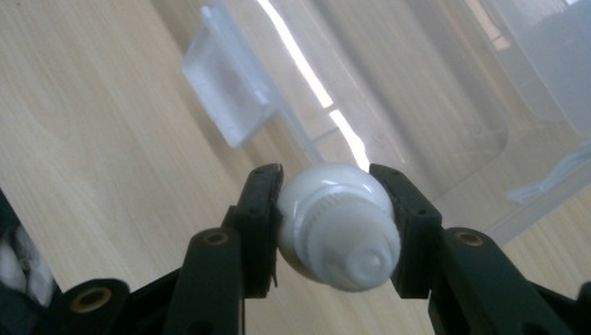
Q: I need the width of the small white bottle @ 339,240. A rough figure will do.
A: 3 cm.
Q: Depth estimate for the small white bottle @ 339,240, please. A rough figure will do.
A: 7 cm.
